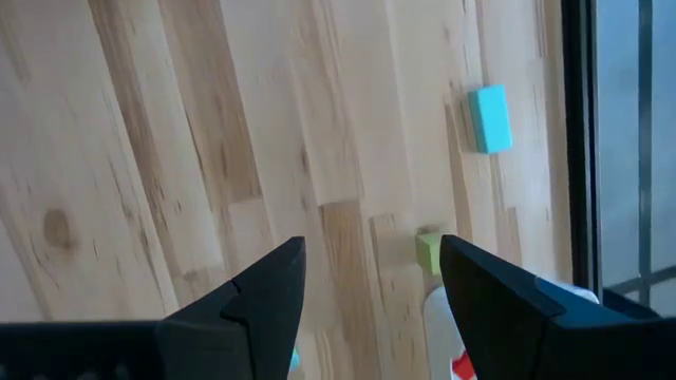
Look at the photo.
For a loop over y counting down from height-1 in top-left-origin pixel coordinates, which is reached first, the teal block located at (489, 110) or the small yellow-green cube located at (428, 241)? The small yellow-green cube.
Is a right pan the correct fix for the teal block located at (489, 110) being off-centre? Yes.
